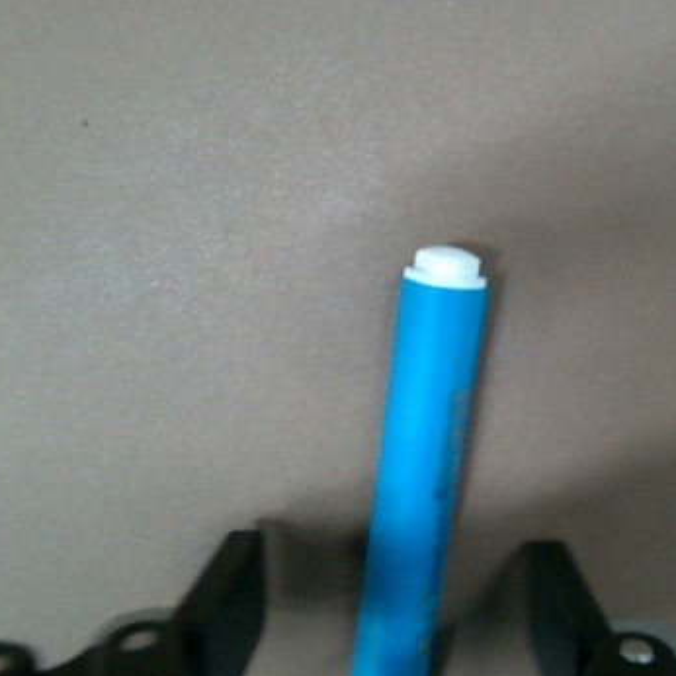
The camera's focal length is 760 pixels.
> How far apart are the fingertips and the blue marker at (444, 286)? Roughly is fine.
7 centimeters
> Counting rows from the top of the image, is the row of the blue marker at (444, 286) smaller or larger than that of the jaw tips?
smaller
